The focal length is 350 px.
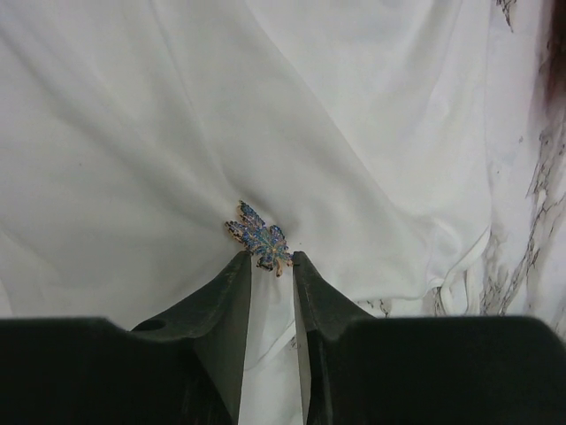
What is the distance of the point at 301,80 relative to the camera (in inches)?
6.54

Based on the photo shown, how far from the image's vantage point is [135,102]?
5.48 inches

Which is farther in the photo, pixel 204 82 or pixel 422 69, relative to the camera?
pixel 422 69

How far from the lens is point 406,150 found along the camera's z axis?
0.205 m

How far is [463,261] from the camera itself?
9.96 inches

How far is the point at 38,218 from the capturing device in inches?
5.44

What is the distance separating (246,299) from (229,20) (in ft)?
0.383

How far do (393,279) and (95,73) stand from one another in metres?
0.196

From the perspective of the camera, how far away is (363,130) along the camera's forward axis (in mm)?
189

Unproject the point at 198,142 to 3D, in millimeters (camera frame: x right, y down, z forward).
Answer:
(-38, -31, 153)

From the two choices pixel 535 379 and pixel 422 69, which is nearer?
pixel 535 379

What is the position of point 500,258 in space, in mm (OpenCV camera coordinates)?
(168, 34, 269)

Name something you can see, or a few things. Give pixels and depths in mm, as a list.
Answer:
- brooch (259, 239): 169 mm

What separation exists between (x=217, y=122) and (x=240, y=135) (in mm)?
12

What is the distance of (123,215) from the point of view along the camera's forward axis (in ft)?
0.489

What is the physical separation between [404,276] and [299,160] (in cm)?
11.1

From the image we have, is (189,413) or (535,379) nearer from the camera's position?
(535,379)

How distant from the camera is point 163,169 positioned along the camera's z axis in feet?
0.490
